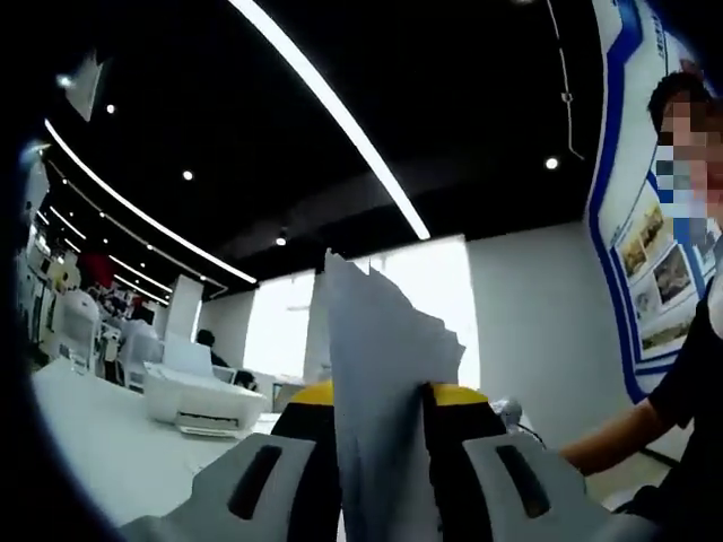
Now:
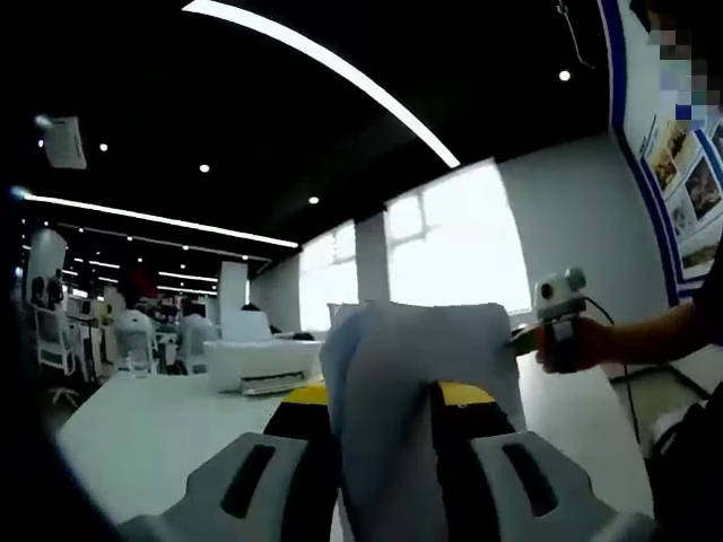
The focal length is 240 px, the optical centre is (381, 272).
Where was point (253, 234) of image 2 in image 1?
[215, 257]
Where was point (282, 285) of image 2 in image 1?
[233, 317]
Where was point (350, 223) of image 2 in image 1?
[311, 272]
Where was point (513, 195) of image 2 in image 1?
[476, 273]
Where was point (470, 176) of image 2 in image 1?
[438, 249]
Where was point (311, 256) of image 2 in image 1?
[266, 296]
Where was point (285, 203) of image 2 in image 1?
[250, 239]
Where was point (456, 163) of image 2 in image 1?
[427, 235]
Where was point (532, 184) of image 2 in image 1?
[497, 265]
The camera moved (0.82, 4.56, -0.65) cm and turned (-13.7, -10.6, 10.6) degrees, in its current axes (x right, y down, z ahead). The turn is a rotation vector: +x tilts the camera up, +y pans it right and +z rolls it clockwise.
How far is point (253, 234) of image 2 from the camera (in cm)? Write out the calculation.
In image 1: (215, 257)
Lens distortion: too large to triangulate
Depth ~ 370.9 cm
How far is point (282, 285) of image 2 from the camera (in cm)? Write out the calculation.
In image 1: (233, 317)
Lens distortion: too large to triangulate
Depth ~ 515.4 cm
